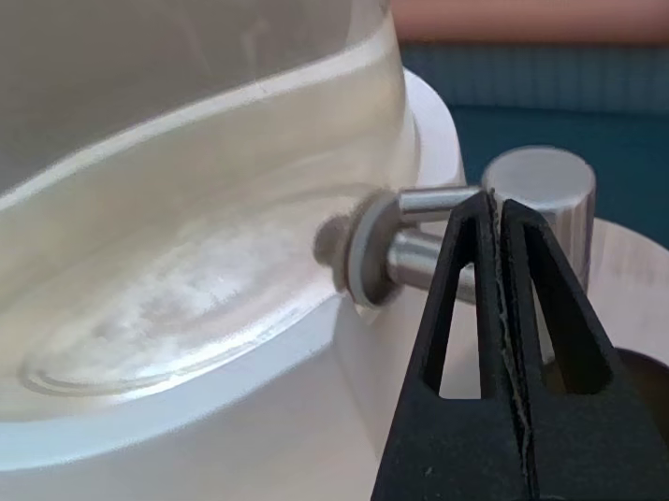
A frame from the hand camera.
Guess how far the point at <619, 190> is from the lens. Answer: 95.7 centimetres
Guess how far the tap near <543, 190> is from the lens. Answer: 13.1 centimetres
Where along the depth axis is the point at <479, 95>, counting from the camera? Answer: 118.5 centimetres
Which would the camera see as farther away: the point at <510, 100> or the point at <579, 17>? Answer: The point at <510, 100>
